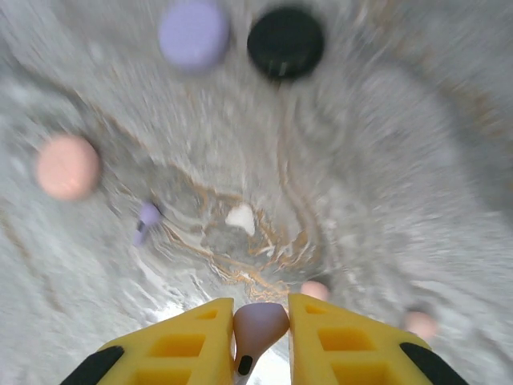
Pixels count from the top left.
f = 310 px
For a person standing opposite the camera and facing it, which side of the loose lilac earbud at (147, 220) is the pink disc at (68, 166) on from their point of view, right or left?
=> Right.
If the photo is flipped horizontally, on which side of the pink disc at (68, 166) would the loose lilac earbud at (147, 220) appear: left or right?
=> Left.
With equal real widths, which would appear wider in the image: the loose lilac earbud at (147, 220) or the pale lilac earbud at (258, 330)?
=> The pale lilac earbud.
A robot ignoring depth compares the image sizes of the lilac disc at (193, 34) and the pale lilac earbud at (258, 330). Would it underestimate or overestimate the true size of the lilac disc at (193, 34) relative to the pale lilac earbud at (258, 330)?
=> Underestimate.
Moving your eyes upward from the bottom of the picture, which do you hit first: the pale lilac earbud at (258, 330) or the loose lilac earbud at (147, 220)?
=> The pale lilac earbud.
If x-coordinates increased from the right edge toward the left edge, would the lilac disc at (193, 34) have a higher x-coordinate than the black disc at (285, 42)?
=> Yes.
